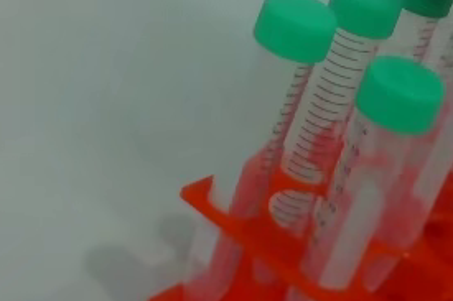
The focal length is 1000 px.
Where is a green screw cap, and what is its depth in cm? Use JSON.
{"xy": [297, 23], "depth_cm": 25.5}
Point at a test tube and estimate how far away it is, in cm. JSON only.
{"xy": [399, 97], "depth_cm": 24.1}
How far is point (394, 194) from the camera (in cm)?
27.0
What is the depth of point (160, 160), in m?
0.40
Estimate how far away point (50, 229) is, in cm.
34.5
